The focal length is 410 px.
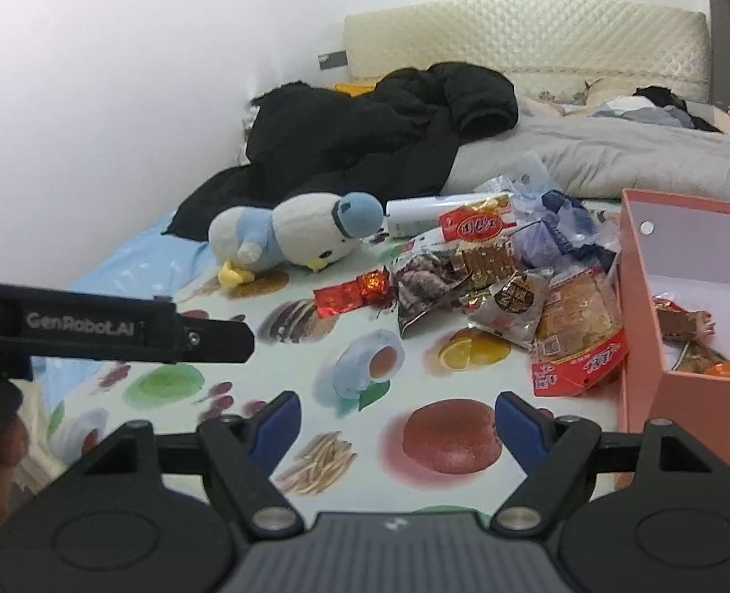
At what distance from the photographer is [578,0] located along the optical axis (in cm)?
137.6

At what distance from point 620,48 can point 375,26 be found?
1214mm

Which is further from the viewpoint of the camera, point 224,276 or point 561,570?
point 224,276

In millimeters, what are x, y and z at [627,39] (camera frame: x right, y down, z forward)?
(1186, -1208, 1366)

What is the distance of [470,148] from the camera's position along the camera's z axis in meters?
0.778

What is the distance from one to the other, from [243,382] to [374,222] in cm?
27.9

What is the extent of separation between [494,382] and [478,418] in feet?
0.164

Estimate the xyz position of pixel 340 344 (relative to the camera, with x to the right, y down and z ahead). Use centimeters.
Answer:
(-2.8, 5.4, 47.0)

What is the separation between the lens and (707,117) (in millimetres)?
1093

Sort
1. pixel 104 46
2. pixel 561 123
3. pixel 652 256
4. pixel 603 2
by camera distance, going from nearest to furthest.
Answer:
pixel 652 256 → pixel 561 123 → pixel 104 46 → pixel 603 2

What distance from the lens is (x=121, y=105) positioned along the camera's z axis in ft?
4.064

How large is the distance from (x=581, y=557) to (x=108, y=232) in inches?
62.70

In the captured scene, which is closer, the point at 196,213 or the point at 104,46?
the point at 196,213

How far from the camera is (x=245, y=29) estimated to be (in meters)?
1.817

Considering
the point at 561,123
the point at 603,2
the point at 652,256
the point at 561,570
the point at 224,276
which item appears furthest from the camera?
the point at 603,2

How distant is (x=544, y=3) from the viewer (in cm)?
145.2

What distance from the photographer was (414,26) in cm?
173.1

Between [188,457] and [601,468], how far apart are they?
0.306 ft

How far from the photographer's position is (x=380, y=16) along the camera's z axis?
1.764 m

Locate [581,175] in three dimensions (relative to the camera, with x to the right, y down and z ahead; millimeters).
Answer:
(406, -231, 689)

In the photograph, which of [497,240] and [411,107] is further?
[411,107]

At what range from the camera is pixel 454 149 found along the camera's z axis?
78.5 centimetres

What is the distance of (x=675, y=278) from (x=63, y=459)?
0.800 metres
